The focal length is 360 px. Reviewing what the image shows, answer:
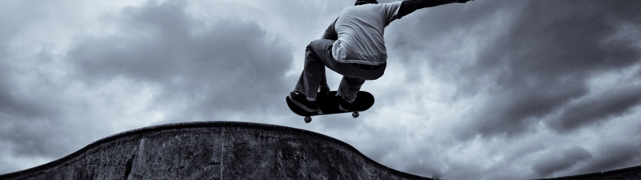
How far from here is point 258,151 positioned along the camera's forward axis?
823 cm

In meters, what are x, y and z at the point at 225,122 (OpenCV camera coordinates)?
(-2.20, 0.76, 8.32)

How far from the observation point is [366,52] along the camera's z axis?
3076mm

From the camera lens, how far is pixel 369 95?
4284 mm

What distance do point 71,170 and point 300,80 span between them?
7289mm

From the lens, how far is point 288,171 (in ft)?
26.8

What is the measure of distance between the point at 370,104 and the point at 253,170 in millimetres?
4469

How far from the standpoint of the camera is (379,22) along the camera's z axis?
10.9ft

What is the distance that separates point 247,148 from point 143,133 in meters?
2.33

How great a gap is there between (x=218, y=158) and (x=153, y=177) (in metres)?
1.33

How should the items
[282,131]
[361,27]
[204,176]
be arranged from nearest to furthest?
[361,27] → [204,176] → [282,131]

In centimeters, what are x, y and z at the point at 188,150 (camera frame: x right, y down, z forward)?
(-289, 133, 779)

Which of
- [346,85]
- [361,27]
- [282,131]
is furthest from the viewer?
[282,131]

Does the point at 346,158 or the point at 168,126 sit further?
the point at 346,158

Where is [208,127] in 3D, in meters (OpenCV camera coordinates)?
(-2.56, 0.86, 8.16)

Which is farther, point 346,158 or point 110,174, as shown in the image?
point 346,158

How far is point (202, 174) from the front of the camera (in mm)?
7469

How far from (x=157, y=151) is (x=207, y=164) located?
1.14m

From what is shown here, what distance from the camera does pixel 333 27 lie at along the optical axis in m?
3.58

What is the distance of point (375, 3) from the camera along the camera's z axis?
12.4 ft

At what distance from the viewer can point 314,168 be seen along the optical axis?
28.2 feet

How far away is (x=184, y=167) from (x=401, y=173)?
277 inches
